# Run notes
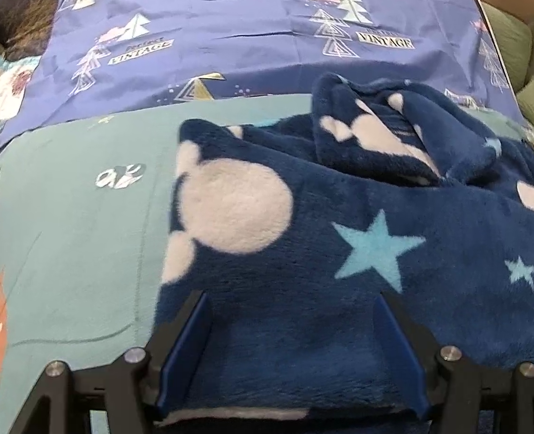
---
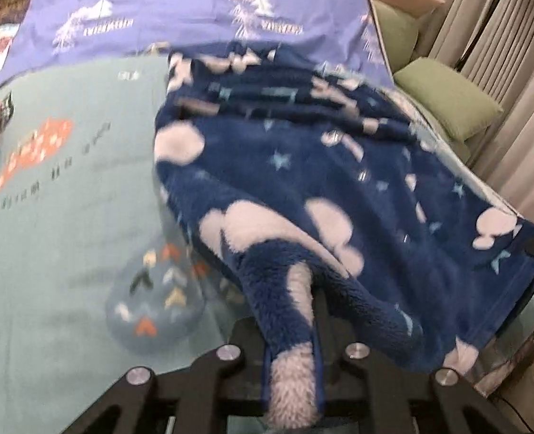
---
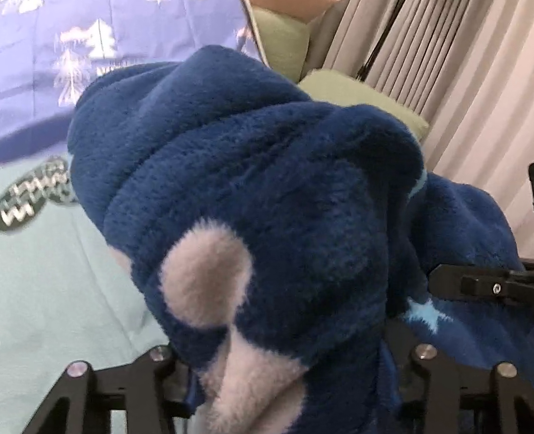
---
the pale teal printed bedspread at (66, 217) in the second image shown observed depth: 22.0 centimetres.
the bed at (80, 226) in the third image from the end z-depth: 19.5 centimetres.
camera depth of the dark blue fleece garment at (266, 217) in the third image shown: 7.3 centimetres.
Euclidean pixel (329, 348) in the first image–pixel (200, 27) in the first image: 71.3 centimetres.
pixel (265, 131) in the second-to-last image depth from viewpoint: 33.0 centimetres.
